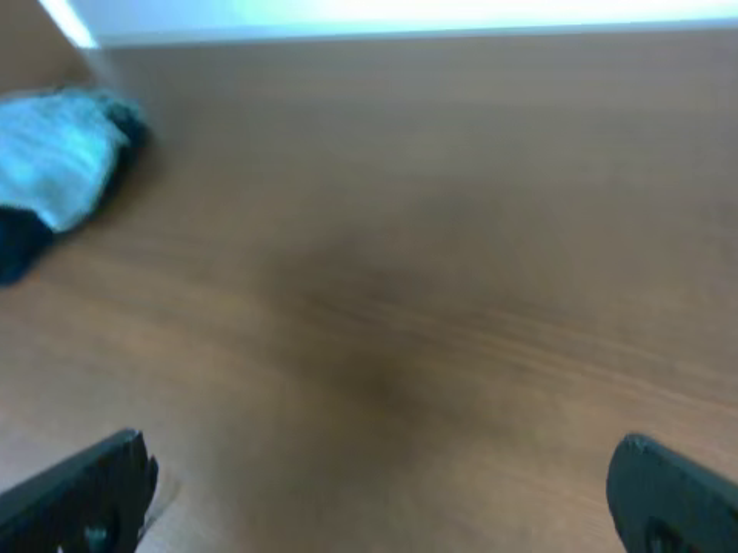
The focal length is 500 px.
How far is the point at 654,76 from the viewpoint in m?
0.451

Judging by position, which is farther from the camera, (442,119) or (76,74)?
(76,74)

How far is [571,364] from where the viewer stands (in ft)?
0.996

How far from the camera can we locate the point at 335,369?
0.350 meters

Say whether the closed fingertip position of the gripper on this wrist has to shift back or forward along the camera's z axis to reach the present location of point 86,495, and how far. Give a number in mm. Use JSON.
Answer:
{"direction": "back", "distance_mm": 19}

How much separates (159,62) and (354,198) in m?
0.561

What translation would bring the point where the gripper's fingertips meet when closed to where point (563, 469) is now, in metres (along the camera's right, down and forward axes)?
(0.104, 0.070, 0.173)

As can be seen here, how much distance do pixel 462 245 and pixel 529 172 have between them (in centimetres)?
9.4

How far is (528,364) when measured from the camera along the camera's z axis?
31.1cm

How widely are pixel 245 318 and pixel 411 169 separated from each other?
20.1 cm

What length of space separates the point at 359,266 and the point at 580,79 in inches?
11.51

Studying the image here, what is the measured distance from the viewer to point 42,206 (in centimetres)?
51.0

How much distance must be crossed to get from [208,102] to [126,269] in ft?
0.962

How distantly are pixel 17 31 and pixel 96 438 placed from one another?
82.7cm

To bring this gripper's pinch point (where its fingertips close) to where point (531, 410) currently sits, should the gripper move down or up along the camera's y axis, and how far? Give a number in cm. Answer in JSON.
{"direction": "down", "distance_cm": 4.5}

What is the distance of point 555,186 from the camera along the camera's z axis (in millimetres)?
399

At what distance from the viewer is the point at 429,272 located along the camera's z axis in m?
0.381

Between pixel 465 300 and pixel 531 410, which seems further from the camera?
pixel 465 300

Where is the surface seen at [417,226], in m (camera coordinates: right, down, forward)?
(0.041, -0.041, 0.414)

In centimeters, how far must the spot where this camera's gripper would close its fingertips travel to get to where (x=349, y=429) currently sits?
23.3

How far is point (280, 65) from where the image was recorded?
2.228 ft

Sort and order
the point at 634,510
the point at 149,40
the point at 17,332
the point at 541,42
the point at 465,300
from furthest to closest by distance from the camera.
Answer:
the point at 149,40 > the point at 541,42 > the point at 17,332 > the point at 465,300 > the point at 634,510

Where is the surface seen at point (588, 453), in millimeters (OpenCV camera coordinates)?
(120, 97, 269)

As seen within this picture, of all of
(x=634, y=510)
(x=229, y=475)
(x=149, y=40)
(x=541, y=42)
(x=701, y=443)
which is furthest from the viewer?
(x=149, y=40)

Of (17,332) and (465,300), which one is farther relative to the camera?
(17,332)

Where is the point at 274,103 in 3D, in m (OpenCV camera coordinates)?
(-0.116, -0.214, 0.618)

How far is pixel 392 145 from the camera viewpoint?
495 millimetres
